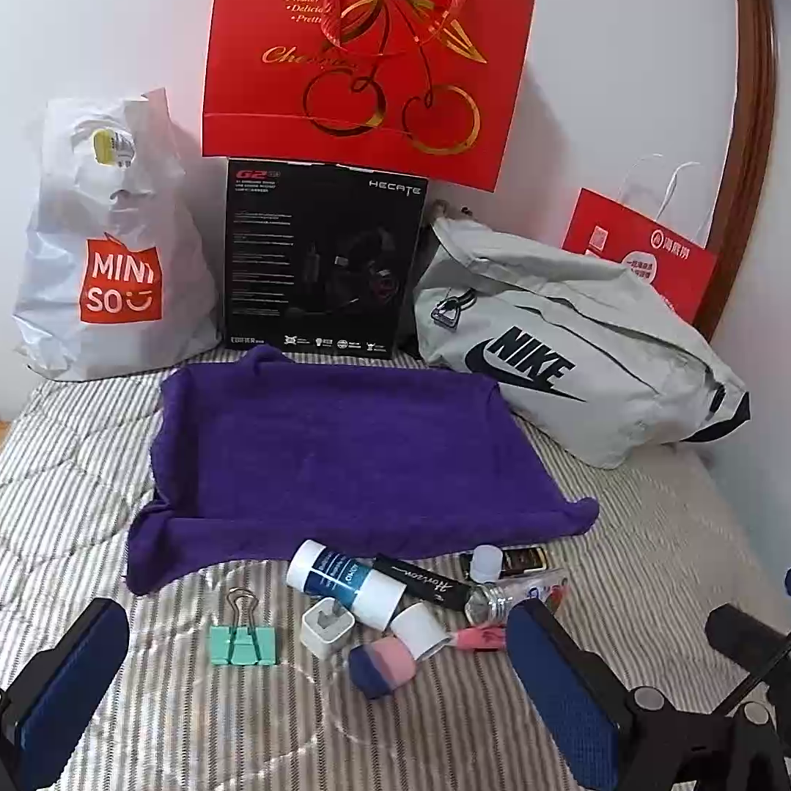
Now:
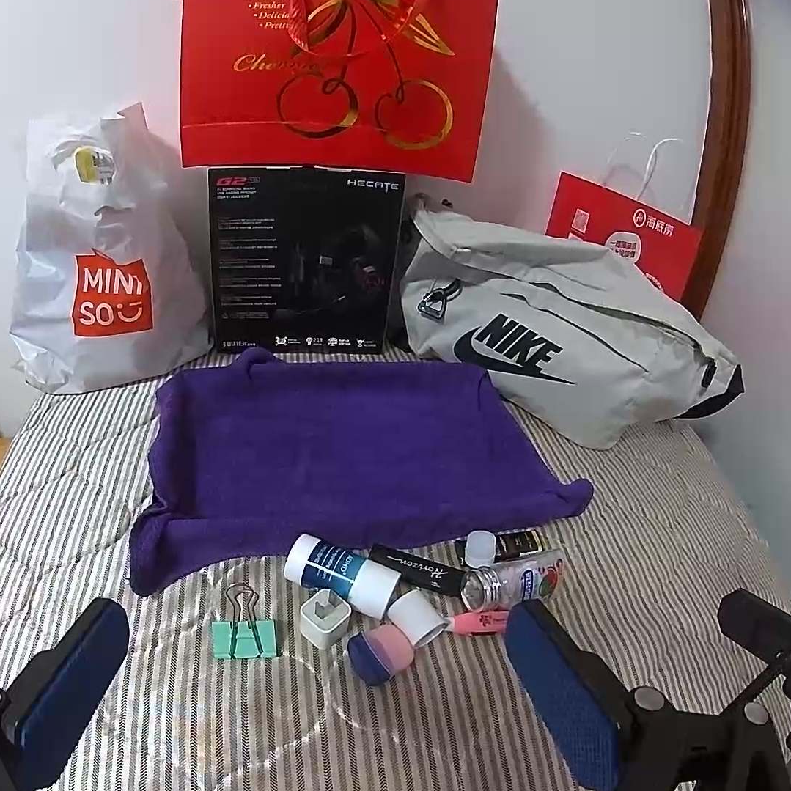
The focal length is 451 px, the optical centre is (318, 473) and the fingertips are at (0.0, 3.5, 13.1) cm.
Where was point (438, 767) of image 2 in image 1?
[434, 785]
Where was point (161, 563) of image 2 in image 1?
[160, 562]
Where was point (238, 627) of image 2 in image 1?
[237, 633]
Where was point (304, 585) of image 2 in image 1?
[306, 592]
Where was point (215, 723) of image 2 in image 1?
[209, 731]
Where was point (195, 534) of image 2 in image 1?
[196, 534]
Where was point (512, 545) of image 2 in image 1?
[517, 561]
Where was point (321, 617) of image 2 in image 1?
[323, 627]
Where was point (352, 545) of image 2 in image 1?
[357, 553]
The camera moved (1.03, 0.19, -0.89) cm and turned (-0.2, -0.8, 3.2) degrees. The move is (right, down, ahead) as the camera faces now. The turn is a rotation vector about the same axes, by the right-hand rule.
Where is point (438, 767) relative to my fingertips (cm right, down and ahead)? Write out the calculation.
In image 1: (434, 785)
Lens distortion: too large to triangulate
Depth: about 22.4 cm
Right of the camera: about 7.2 cm
Down from the camera: about 17.9 cm
From the fingertips = (right, down, depth) - fingertips = (7.2, 17.9, 22.4) - (0.0, 3.5, 13.1) = (7.2, 14.4, 9.3) cm
Would closing now pinch that exact spot? no
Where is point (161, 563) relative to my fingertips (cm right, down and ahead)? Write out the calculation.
In image 1: (160, 562)
Lens distortion: too large to triangulate
Depth: about 30.3 cm
Right of the camera: about -11.2 cm
Down from the camera: about 6.4 cm
From the fingertips = (right, down, depth) - fingertips = (-11.2, 6.4, 30.3) - (0.0, 3.5, 13.1) = (-11.2, 2.9, 17.2) cm
Would closing now pinch that exact spot? no
